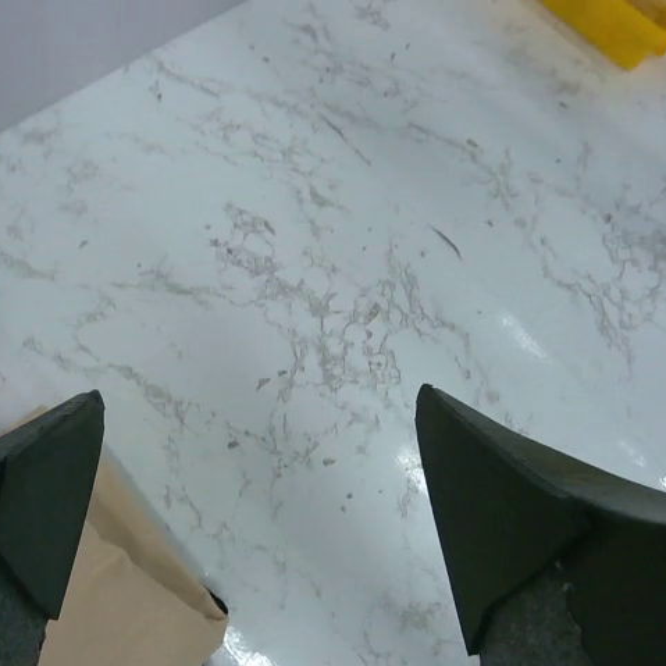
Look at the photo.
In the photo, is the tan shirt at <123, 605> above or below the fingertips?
Below
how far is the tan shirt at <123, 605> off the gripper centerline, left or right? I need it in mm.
Left: 90 millimeters
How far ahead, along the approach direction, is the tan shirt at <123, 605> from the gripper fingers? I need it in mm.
Roughly 9 millimeters
